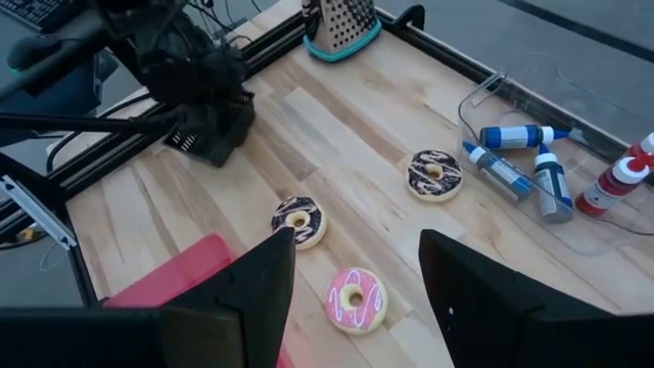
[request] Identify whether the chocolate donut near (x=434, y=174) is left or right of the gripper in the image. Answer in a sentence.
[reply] Relative to the gripper, the chocolate donut near (x=434, y=174) is on the right.
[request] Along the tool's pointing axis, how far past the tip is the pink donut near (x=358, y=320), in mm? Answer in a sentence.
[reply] Along where the gripper points, the separation between its tips and the pink donut near (x=358, y=320) is 229mm.
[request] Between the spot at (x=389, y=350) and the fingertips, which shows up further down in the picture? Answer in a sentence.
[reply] In the picture, the spot at (x=389, y=350) appears further down.
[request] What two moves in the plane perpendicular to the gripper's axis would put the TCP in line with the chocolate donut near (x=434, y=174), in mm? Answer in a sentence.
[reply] Aligning the claw with the chocolate donut near (x=434, y=174) in the tool frame takes 151mm right and 105mm down.
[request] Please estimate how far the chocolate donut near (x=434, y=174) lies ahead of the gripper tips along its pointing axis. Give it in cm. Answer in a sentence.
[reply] The approach depth from the fingertips to the chocolate donut near (x=434, y=174) is about 38.1cm.
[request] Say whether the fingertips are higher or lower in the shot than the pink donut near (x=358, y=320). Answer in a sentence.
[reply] The fingertips are higher in the shot.
